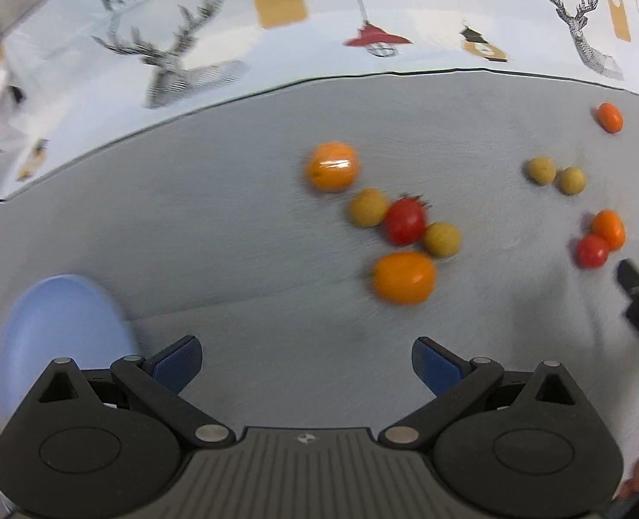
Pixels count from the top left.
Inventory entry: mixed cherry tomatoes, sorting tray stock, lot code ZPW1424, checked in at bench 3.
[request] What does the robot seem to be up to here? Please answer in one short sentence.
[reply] It seems to be getting ready to pick up small tomato-like fruits from the grey surface.
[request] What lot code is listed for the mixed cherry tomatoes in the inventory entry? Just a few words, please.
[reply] ZPW1424
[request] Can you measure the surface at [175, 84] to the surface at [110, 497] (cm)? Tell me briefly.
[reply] Measured point to point, the surface at [175, 84] and the surface at [110, 497] are 39.3 centimetres apart.
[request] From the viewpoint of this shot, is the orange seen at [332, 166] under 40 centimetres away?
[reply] Yes.
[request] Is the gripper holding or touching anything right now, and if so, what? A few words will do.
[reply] Nothing
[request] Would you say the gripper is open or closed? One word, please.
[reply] Open
